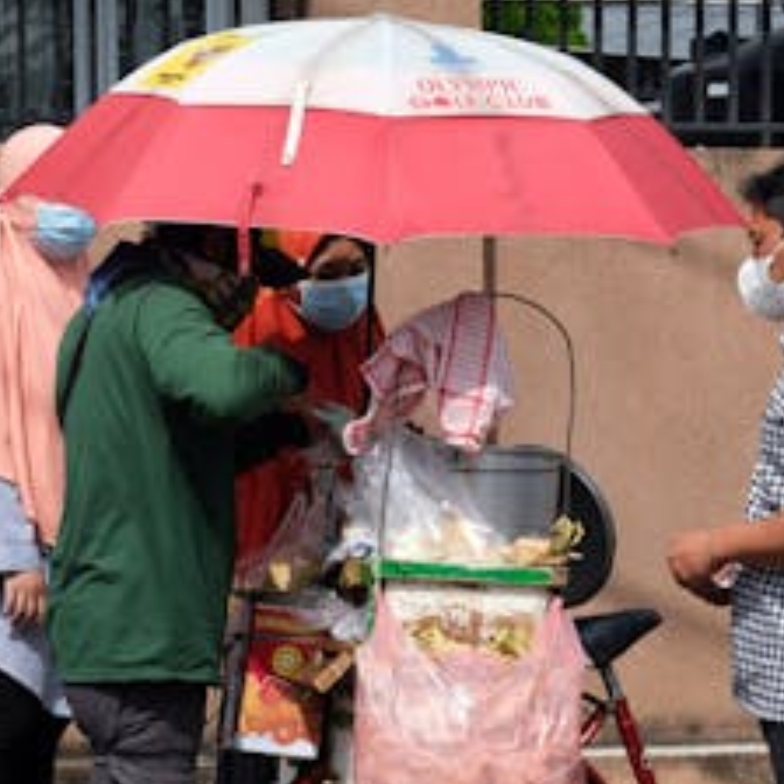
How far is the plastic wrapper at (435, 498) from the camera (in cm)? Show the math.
Edge pixels: (345, 539), (506, 539)
Real size ≈ 30.8 cm
Size in pixels = 506 - 345 = 161 px
Focal length ≈ 4370 px
Depth = focal length * real size / size in pixels = 4370 * 30.8 / 161 = 836.0 cm
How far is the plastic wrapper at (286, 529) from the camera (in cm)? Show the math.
Edge pixels: (297, 452), (283, 592)
Real size ≈ 27.9 cm
Size in pixels = sqrt((297 - 283)^2 + (592 - 452)^2) = 141 px
Depth = focal length * real size / size in pixels = 4370 * 27.9 / 141 = 864.7 cm
